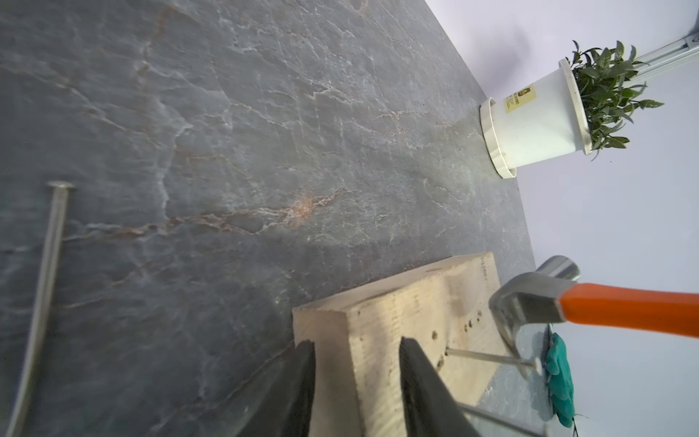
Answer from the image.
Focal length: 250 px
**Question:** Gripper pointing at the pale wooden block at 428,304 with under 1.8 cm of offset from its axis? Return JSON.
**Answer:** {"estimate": false}

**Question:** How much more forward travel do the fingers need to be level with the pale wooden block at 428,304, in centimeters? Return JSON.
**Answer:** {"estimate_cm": 3.6}

